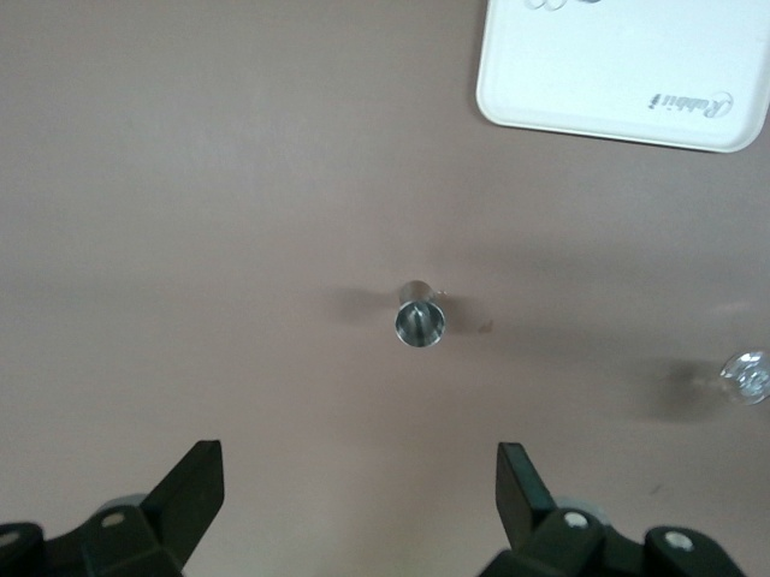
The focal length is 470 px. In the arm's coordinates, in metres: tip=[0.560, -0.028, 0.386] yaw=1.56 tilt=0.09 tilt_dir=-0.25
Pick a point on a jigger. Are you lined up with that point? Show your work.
Jigger: pixel (419, 317)
Spot straight below the gripper: (387, 286)
Gap right in the image ≈ 0.033 m
Gap up in the image ≈ -0.011 m
Image right, in the arm's axes = (cos(yaw), sin(yaw)) = (cos(1.56), sin(1.56)) = (0.011, 1.000)
Image up, in the arm's axes = (-sin(yaw), cos(yaw)) = (-1.000, 0.011)
Move = gap right × image right + gap up × image up = 0.033 × (0.011, 1.000) + (-0.011) × (-1.000, 0.011) = (0.011, 0.033) m
Target = tip + move = (0.560, -0.028) + (0.011, 0.033) = (0.571, 0.005) m
Distance to move = √(0.011² + 0.033²) = 0.035 m
Lined up (within 0.02 m)? 0.035 ≥ 0.02, so no
